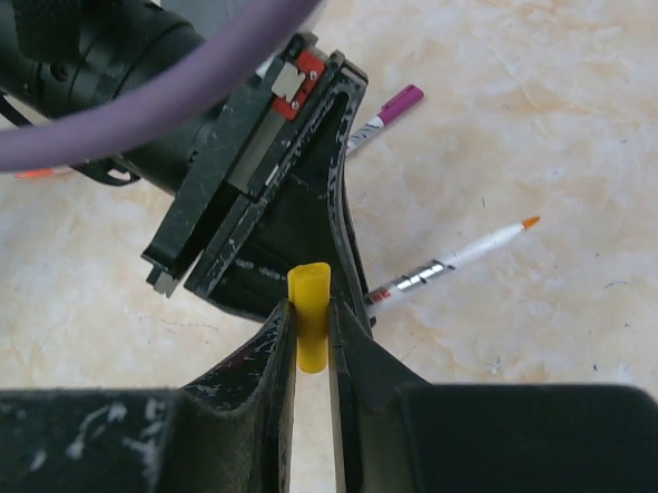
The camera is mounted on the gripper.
camera range to the spot at (55, 53)	12.9 cm.
camera range to the spot at (215, 111)	13.8 cm.
camera range to the spot at (567, 102)	33.5 cm.
